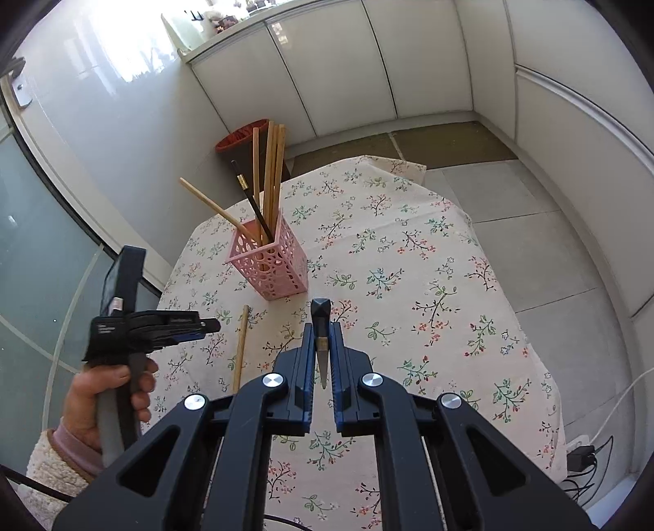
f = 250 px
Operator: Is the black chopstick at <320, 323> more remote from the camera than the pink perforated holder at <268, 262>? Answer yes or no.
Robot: no
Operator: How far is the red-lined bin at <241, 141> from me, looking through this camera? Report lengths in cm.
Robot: 83.9 cm
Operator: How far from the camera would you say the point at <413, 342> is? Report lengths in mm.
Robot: 264 mm
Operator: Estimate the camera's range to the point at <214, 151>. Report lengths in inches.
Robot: 37.6 in
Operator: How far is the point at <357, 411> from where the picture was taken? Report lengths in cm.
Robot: 6.8 cm
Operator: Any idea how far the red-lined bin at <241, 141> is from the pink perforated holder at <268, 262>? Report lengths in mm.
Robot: 754 mm
